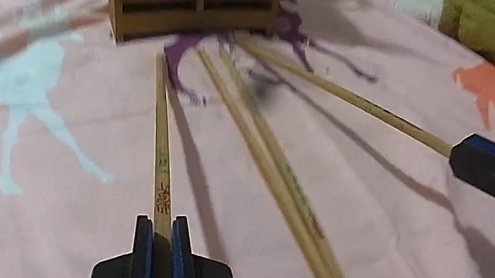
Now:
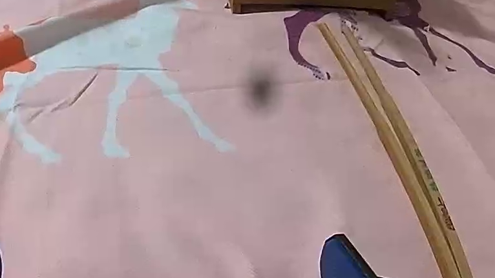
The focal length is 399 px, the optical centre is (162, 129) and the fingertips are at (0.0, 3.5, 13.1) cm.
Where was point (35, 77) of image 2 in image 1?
out of view
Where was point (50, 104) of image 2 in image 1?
out of view
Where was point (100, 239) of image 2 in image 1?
[5, 271]
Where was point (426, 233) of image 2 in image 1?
[298, 241]
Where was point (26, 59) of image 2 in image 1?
out of view
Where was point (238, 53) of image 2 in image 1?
[120, 84]
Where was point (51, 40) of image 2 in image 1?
out of view
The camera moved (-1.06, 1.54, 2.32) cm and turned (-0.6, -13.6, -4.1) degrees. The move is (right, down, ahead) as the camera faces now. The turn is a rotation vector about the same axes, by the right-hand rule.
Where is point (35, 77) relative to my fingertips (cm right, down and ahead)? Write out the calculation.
Same point in image 1: out of view, so can't triangulate
Estimated depth ≈ 24.4 cm
Right of the camera ≈ -8.1 cm
Down from the camera ≈ -3.3 cm
Offset = (right, down, depth) - fingertips = (-8.1, -3.3, 24.4) - (0.0, 3.5, 13.1) = (-8.1, -6.8, 11.3) cm
Between the fingers? no
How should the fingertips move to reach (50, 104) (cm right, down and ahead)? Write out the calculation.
Same point in image 1: out of view, so can't triangulate
Estimated depth ≈ 22.4 cm
Right of the camera ≈ -6.5 cm
Down from the camera ≈ -1.5 cm
Offset = (right, down, depth) - fingertips = (-6.5, -1.5, 22.4) - (0.0, 3.5, 13.1) = (-6.5, -5.0, 9.3) cm
Between the fingers? no
